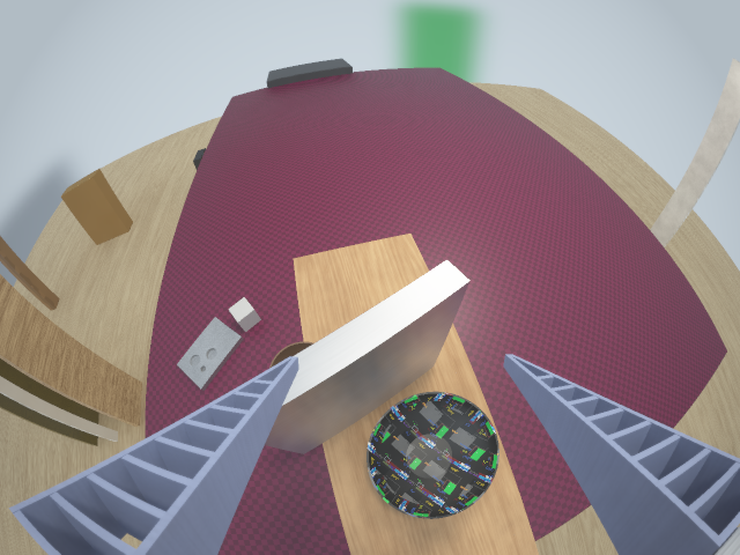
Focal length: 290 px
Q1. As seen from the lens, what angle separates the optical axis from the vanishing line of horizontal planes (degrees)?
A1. 53

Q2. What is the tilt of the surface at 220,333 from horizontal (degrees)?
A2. 0

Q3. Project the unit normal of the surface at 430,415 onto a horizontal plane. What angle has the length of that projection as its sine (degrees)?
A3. 40

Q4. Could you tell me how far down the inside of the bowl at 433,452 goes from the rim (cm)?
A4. 4.4

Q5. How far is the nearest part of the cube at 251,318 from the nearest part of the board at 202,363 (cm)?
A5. 1.1

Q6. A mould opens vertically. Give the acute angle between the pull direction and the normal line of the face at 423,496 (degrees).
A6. 40

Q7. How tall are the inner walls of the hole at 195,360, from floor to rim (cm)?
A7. 0.4

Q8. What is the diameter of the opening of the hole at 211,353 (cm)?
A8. 2.0

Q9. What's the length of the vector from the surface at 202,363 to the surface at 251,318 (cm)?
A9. 10.6

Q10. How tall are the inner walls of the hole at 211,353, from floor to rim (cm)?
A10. 0.6

